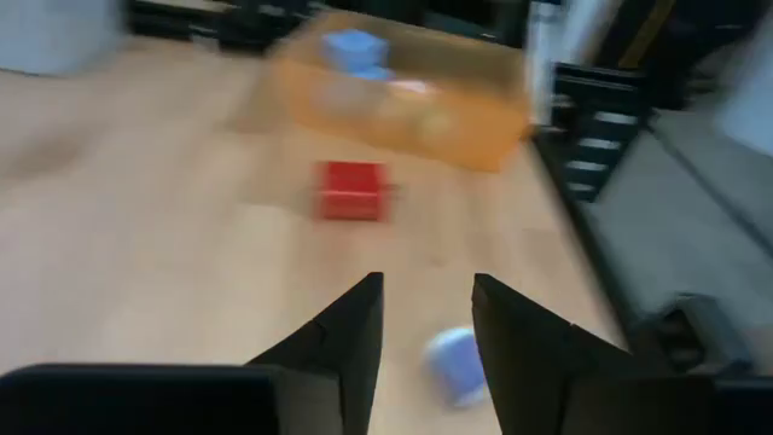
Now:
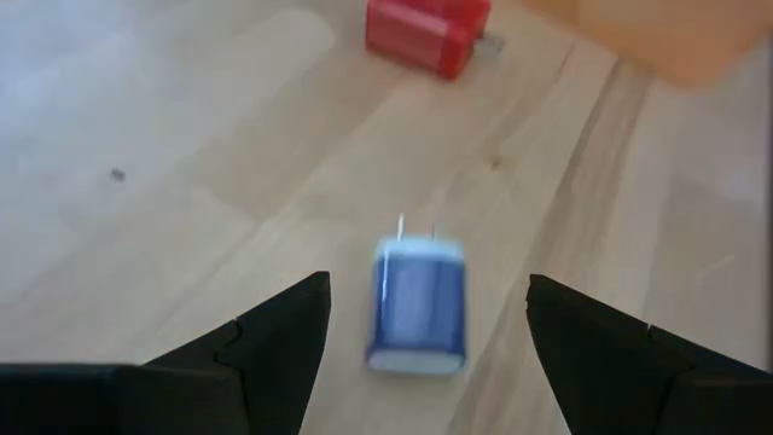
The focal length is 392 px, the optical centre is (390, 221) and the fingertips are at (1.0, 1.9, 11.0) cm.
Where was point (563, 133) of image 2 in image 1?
[459, 230]
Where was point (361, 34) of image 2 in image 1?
[312, 207]
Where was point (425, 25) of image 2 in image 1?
[362, 196]
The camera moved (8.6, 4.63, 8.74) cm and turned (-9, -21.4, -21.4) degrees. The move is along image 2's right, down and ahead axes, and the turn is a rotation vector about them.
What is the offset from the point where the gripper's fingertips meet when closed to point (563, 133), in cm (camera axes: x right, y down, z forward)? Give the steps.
In image 1: (459, 230)
Lens distortion: small
With the camera's turn undone = (459, 230) rotated by (9, 21.4, 21.4) degrees = (629, 224)
Disparity in y = 224 − 133 = 91 px
Pixels from centre = 224 − 221 = 3 px
Depth = (focal length × move down − pixels from centre × move ahead) ÷ disparity = (392 × 4.63 − 3 × 8.74) ÷ 91 = (1814.96 − 26.22) ÷ 91 = 1788.74 ÷ 91 = 19.7 cm
Right of the camera = (x − centre x) × depth ÷ focal length = (563 − 390) × 19.7 ÷ 392 = 8.7 cm
Down from the camera = (y − centre y) × depth ÷ focal length = (133 − 221) × 19.7 ÷ 392 = -4.4 cm
From the fingertips = (right, down, depth) − fingertips = (8.7, -4.4, 19.7) − (1.0, 1.9, 11.0) = (7.7, -6.3, 8.7) cm
Would closing now pinch that exact spot? no
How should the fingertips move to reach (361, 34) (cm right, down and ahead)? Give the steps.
In image 1: (312, 207)
Lens distortion: small
With the camera's turn undone = (312, 207) rotated by (9, 21.4, 21.4) degrees = (480, 145)
Disparity in x = 480 − 361 = 119 px
Pixels from centre = 480 − 390 = 90 px
Depth = (focal length × move right − pixels from centre × move ahead) ÷ disparity = (392 × 8.6 − 90 × 8.74) ÷ 119 = (3371.2 − 786.6) ÷ 119 = 2584.6 ÷ 119 = 21.7 cm
Right of the camera = (x − centre x) × depth ÷ focal length = (361 − 390) × 21.7 ÷ 392 = -1.6 cm
Down from the camera = (y − centre y) × depth ÷ focal length = (34 − 221) × 21.7 ÷ 392 = -10.4 cm
From the fingertips = (right, down, depth) − fingertips = (-1.6, -10.4, 21.7) − (1.0, 1.9, 11.0) = (-2.6, -12.3, 10.7) cm
Would closing now pinch that exact spot? no
